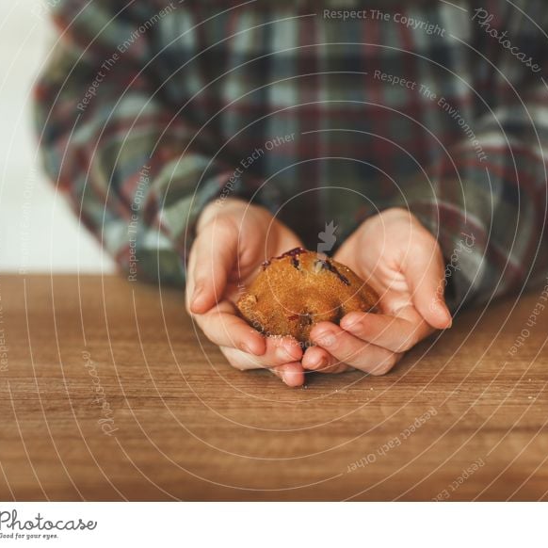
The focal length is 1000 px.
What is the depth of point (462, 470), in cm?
46.2
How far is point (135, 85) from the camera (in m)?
0.69
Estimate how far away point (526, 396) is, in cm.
50.9
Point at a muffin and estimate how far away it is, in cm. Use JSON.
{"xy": [303, 295], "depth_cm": 51.2}
